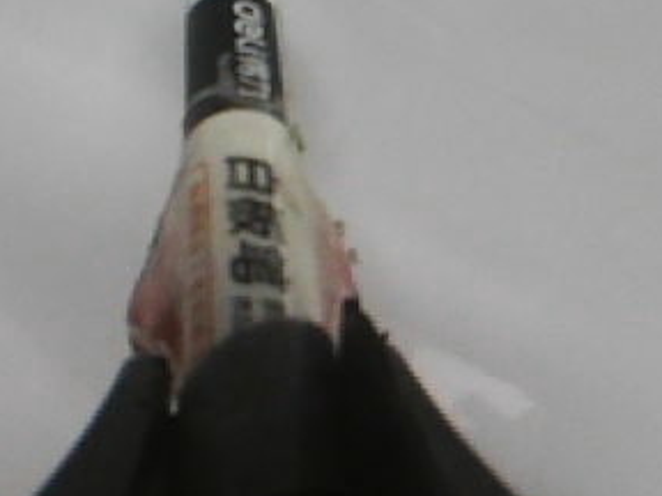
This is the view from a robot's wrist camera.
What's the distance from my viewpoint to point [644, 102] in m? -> 0.218m from the camera.
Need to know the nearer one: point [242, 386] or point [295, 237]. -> Point [242, 386] is closer.
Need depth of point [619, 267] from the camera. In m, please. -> About 0.224m.
